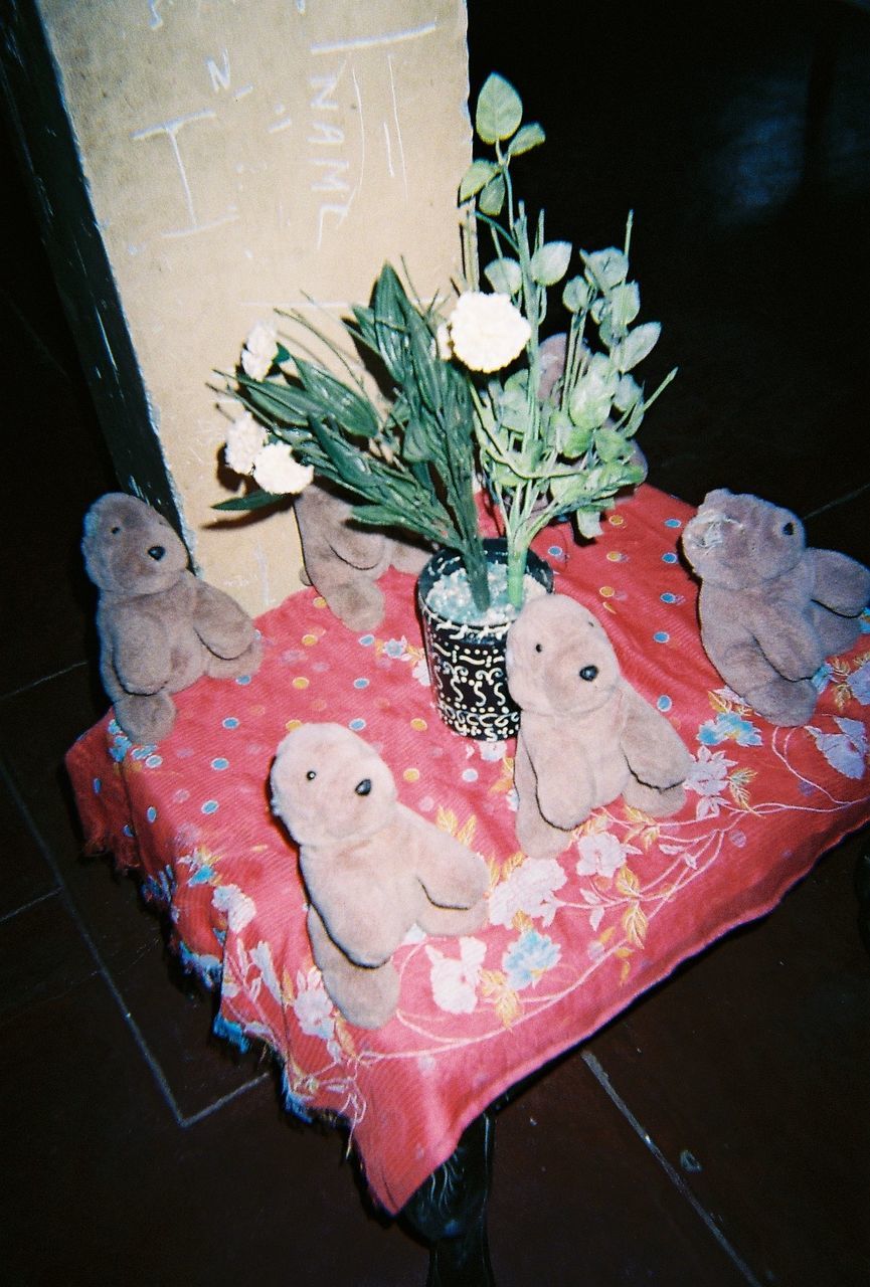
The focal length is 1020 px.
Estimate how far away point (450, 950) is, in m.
0.612
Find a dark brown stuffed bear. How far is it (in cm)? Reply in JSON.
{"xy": [156, 615], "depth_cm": 72.5}
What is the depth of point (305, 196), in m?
0.702
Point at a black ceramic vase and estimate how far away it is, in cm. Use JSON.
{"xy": [471, 653], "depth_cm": 66.1}
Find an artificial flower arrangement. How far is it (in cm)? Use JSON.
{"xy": [464, 382], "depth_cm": 62.3}
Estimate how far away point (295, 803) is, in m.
0.562
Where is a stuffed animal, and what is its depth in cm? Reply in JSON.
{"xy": [367, 868], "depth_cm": 57.1}
